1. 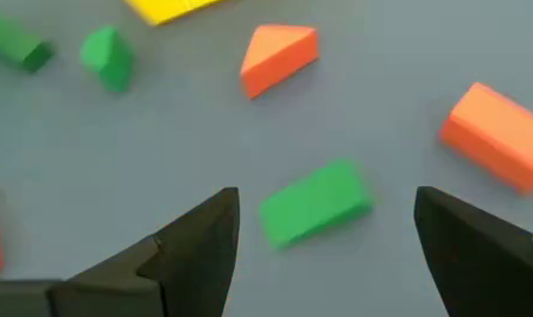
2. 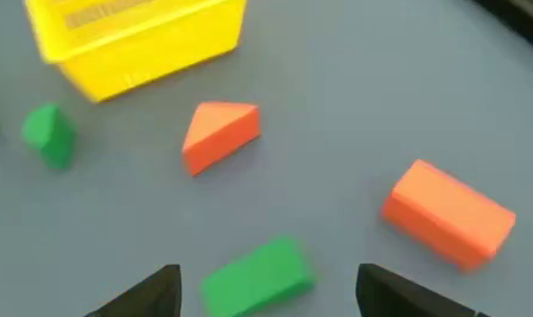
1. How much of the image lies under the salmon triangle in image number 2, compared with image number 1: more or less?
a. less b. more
a. less
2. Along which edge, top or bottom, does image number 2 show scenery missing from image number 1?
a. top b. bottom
a. top
